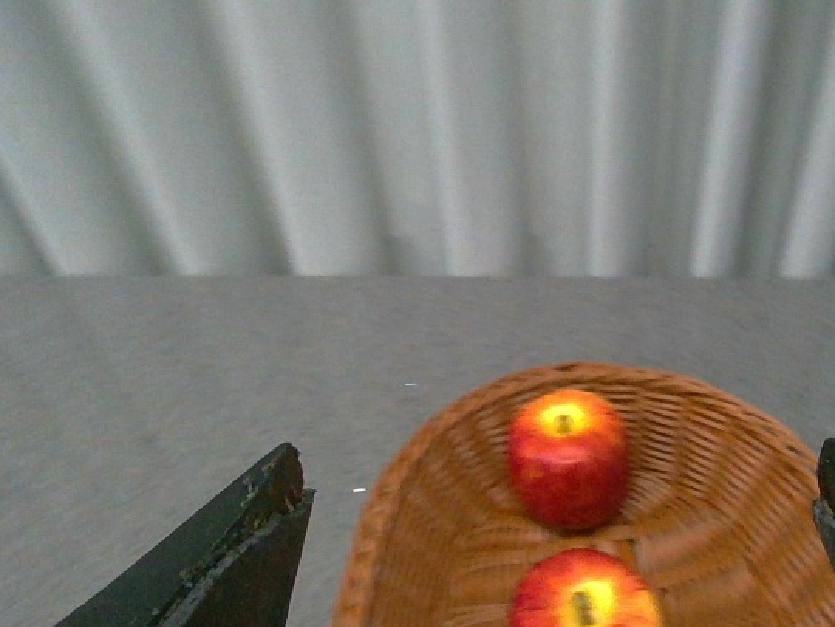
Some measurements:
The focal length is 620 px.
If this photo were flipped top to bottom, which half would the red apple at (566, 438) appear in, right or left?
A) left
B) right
B) right
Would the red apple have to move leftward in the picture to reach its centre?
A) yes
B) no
A) yes
